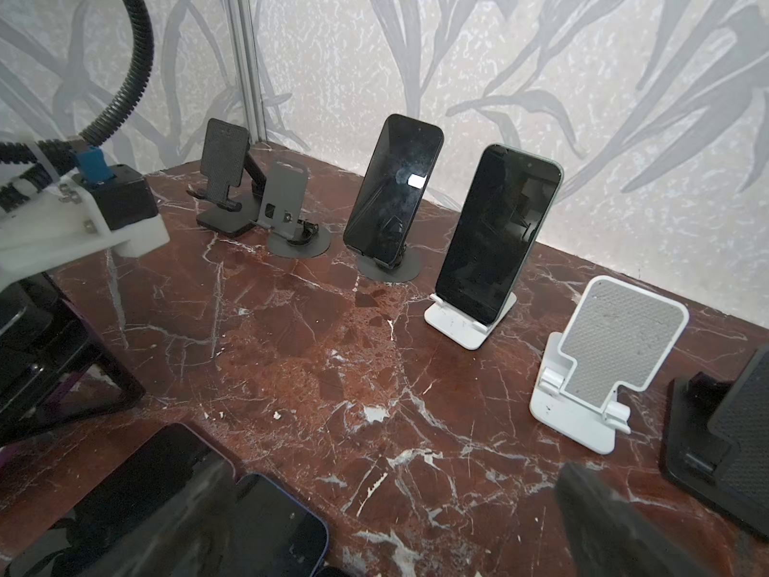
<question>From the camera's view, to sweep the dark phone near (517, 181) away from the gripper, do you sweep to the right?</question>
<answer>yes</answer>
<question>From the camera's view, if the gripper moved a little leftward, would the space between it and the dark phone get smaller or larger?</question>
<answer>larger</answer>
